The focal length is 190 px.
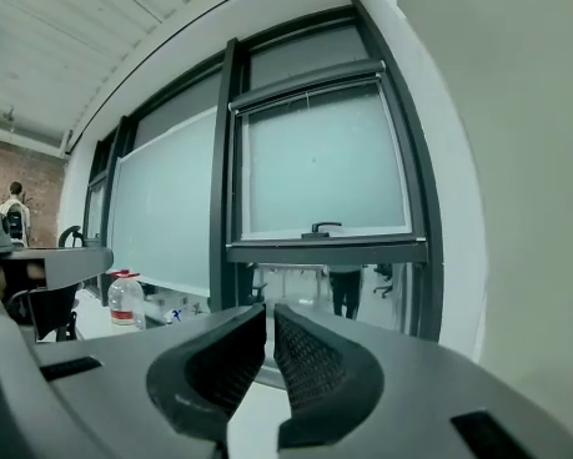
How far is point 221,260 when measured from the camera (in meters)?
0.850

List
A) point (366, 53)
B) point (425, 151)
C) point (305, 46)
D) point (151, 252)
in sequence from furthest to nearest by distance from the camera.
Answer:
point (151, 252), point (305, 46), point (366, 53), point (425, 151)

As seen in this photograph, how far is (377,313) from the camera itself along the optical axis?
2.656ft

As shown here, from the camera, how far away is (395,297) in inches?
30.99

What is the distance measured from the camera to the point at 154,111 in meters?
1.497

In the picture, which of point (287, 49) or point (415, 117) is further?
point (287, 49)

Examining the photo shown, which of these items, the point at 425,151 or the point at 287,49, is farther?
the point at 287,49

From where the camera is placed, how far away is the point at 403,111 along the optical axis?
0.617 m

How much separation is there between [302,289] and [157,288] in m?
1.208

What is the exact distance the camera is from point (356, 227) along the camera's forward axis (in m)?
0.768

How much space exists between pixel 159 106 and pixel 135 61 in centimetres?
51.3

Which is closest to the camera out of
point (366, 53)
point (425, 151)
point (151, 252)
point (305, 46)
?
point (425, 151)

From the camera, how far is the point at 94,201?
5.687 ft

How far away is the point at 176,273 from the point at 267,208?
74.5 centimetres

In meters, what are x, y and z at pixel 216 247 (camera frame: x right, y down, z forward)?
(-0.330, 0.089, 0.857)

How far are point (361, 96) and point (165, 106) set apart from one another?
1792mm

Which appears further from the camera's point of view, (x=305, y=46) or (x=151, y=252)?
(x=151, y=252)

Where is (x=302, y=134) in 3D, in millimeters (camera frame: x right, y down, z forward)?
(87, -473, 869)

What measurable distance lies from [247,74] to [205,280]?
1.418 m

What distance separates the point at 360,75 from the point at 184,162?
116.7 cm

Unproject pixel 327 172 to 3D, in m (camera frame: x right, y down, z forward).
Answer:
(0.188, -0.253, 0.819)

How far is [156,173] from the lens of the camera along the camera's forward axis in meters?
1.241

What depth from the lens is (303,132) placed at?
86.8 centimetres
